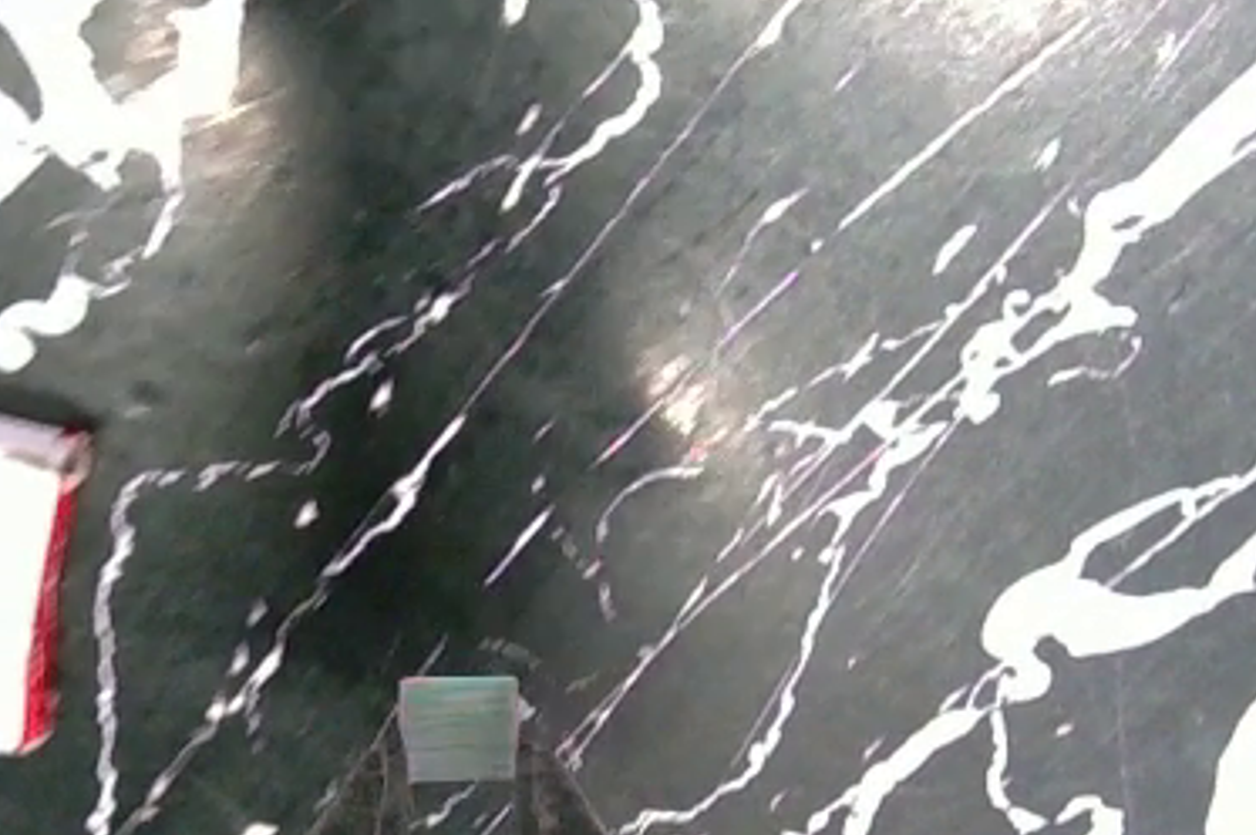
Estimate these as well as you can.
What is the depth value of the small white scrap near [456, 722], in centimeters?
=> 15.8
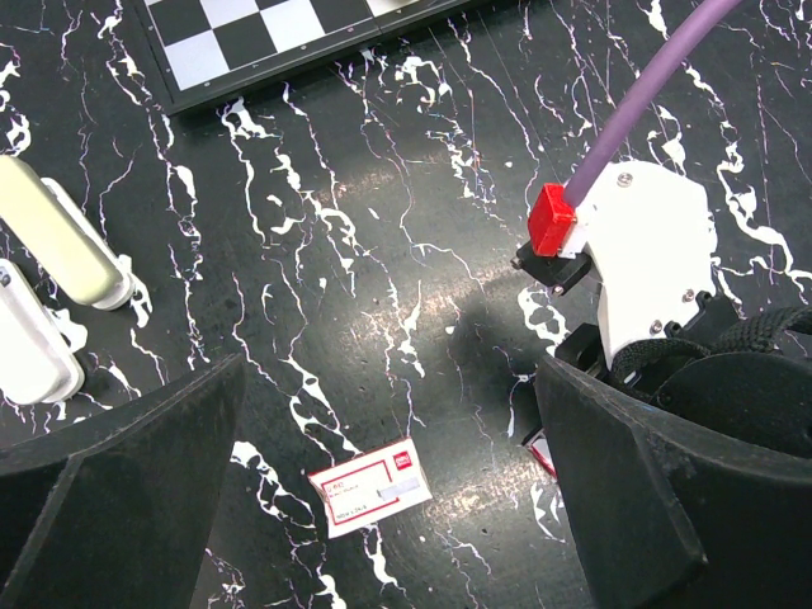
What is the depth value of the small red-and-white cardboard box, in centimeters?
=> 30.3
